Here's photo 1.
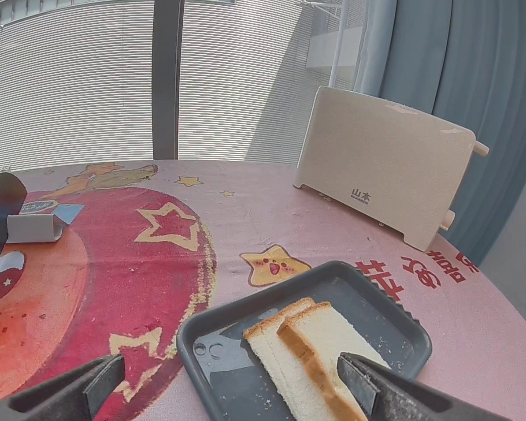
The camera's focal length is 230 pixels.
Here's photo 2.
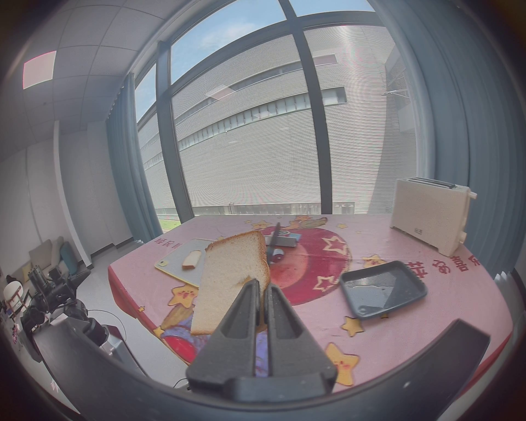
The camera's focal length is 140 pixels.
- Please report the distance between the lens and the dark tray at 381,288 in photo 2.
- I'd estimate 192 millimeters.
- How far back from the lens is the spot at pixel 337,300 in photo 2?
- Depth: 208 millimeters.
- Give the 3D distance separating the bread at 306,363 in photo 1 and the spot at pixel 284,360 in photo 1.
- Close to 12 millimeters.
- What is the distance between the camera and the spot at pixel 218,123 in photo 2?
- About 1044 millimeters.
